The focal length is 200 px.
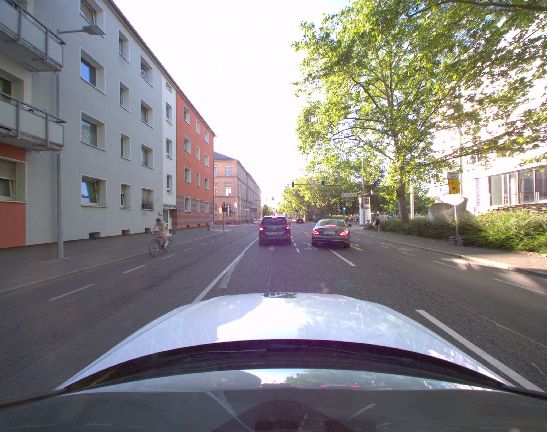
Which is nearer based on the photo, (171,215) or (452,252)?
(452,252)

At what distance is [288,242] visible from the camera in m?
11.1

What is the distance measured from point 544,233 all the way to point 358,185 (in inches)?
1880

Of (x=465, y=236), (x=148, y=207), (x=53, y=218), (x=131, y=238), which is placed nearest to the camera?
(x=53, y=218)

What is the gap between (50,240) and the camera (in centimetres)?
759

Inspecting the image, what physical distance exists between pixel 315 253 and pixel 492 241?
23.6 feet

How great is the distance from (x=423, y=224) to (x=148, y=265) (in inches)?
576

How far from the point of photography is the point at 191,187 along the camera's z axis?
1979 centimetres

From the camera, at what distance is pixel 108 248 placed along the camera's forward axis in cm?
1032

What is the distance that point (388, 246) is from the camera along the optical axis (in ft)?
34.7

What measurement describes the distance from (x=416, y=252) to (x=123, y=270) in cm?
1120

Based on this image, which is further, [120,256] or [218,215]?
[218,215]

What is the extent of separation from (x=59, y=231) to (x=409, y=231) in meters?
18.5

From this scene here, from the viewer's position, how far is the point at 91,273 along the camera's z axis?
20.4 feet

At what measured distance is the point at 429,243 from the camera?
34.7 feet

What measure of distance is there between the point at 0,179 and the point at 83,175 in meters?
2.45

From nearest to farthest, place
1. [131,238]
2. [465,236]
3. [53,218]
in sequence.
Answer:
[53,218]
[465,236]
[131,238]

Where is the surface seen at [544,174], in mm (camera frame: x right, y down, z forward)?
(27620, -4063, 21159)

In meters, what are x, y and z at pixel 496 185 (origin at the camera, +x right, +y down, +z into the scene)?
(22.88, -3.06, 21.33)

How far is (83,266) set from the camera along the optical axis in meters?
6.83

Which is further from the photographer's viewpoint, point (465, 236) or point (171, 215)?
point (171, 215)

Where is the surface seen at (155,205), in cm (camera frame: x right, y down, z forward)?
(-834, -64, 1406)

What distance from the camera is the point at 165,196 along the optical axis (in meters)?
15.4
